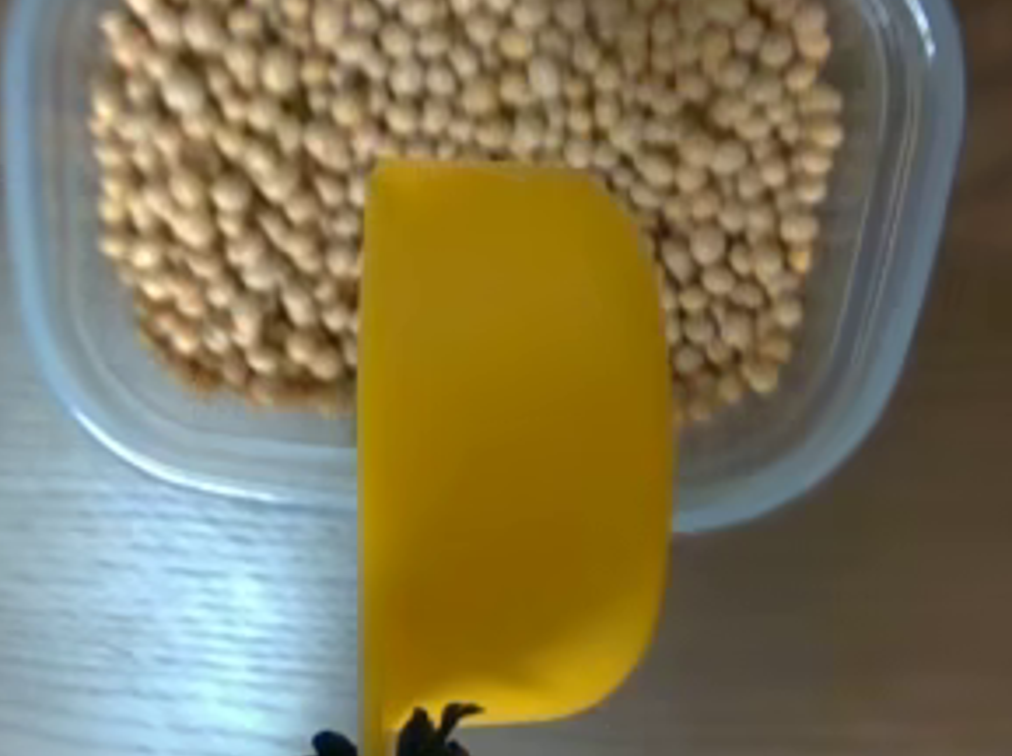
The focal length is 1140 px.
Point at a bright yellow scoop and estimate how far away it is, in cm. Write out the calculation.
Pixel: (516, 439)
Edge pixels: (362, 476), (670, 476)
Span in the image = 670 - 362 = 308 px
Physical span ≈ 3.0 cm
Depth = focal length · physical span / span in the image = 1140 · 3.0 / 308 = 11.1 cm
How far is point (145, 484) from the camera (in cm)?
30.1
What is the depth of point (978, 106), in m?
0.25
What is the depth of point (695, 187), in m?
0.21
